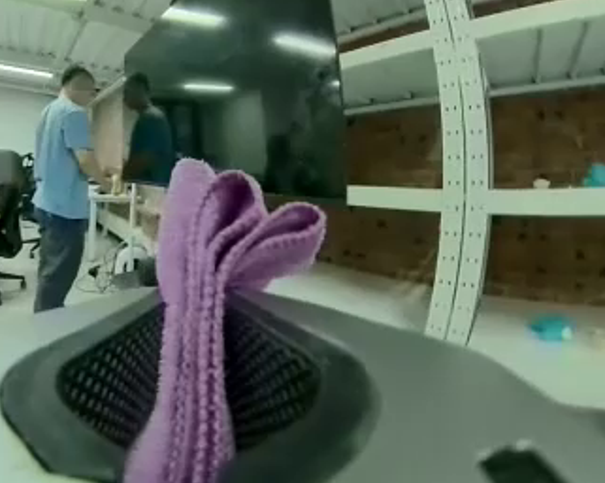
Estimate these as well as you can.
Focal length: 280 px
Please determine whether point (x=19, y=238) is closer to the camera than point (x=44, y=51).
Yes.
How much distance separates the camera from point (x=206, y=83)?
About 0.68 m.
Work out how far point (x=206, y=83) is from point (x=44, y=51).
About 4.41 m.
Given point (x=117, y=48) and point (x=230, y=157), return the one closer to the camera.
Point (x=230, y=157).
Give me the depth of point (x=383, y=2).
About 1.07 m.
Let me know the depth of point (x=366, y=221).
About 1.56 m.
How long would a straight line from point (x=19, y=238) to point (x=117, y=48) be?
About 3.08 m.
